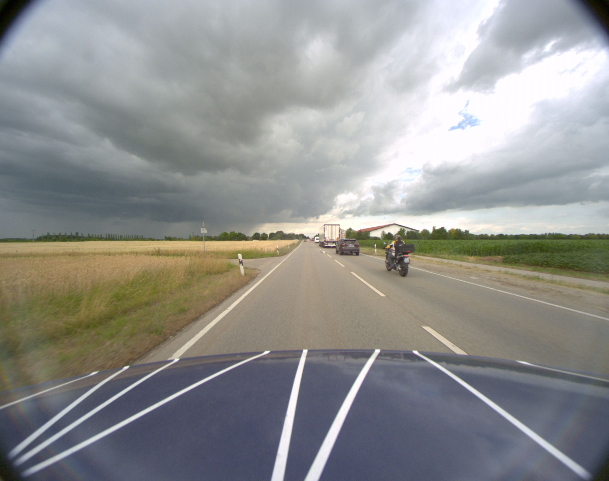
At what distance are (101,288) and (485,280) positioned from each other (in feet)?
44.2

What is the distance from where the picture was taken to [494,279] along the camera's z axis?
28.7ft

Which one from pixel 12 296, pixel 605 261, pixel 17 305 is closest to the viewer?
pixel 12 296

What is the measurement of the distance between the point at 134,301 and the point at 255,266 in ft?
26.3

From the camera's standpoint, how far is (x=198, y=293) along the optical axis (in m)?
6.56

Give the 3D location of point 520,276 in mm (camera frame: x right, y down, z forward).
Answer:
(10210, 1615, 10187)

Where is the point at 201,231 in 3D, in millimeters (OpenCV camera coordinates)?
(-9046, -1003, 18547)

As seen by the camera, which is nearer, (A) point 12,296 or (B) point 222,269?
(A) point 12,296

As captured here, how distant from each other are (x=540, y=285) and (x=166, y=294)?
12.4m

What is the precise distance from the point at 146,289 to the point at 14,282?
3850mm

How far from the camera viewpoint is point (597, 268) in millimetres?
9965

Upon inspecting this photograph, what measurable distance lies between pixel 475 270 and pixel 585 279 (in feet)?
12.7

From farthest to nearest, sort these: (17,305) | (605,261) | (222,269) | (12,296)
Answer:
(605,261) → (222,269) → (17,305) → (12,296)

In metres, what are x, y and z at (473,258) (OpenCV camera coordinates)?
(14.45, 1.35, 18.45)

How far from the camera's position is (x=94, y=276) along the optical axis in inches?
306

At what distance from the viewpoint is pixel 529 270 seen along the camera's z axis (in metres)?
12.1

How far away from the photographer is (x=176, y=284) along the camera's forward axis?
23.2ft

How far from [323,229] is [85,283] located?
3314cm

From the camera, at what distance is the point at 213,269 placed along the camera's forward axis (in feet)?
31.6

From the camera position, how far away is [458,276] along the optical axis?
30.8 feet

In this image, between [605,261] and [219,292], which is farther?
[605,261]

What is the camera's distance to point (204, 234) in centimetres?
1879

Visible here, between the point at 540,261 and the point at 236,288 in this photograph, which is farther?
the point at 540,261
